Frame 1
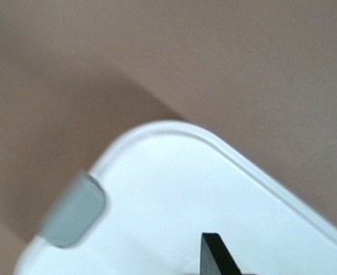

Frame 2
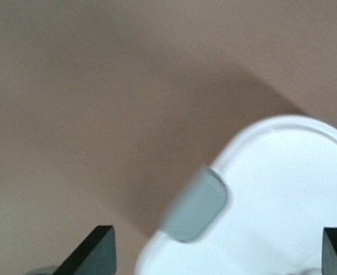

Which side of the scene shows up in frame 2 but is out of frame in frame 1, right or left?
left
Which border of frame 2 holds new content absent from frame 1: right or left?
left
